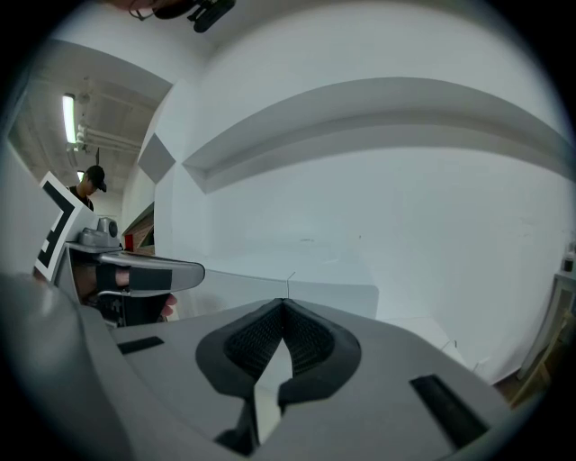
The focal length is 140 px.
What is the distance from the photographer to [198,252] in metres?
0.652

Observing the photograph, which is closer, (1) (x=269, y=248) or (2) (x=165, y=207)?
(1) (x=269, y=248)

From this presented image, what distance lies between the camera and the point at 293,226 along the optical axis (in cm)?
48.5

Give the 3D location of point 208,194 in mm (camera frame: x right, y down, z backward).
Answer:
(-448, -201, -695)

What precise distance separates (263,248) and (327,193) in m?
0.319

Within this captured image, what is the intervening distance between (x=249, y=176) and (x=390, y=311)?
74.9 centimetres

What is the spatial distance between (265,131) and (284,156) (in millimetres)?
130

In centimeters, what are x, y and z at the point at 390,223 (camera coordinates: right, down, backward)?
(31.3, -2.0, -35.5)

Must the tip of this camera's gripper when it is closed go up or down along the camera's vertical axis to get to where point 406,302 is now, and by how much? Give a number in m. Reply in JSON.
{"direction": "down", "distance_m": 0.178}

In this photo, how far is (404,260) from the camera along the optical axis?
334mm

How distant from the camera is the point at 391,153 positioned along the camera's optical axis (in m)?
0.345

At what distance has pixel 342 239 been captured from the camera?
1.365 ft

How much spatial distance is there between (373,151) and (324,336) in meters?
0.516

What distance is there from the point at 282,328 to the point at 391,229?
418 millimetres

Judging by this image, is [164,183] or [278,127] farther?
[164,183]

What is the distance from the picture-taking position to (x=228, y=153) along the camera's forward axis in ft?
1.917

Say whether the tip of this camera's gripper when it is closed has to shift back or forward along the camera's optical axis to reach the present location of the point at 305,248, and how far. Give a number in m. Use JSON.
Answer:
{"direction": "forward", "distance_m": 0.360}

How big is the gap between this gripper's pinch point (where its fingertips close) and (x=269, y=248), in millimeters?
424

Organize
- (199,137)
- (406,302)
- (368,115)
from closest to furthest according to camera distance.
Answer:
(406,302)
(368,115)
(199,137)

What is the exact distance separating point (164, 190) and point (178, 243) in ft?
1.146

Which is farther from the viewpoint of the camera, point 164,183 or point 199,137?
point 164,183

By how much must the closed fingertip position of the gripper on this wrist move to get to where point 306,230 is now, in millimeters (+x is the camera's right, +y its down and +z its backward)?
(73, -51, -359)

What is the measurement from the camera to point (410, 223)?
0.328 meters

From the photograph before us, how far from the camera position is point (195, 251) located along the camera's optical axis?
638mm

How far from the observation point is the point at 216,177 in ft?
2.191

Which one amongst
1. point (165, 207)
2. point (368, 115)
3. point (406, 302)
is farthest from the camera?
point (165, 207)

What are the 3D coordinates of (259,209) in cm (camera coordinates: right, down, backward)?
(-11.4, -8.6, -54.6)
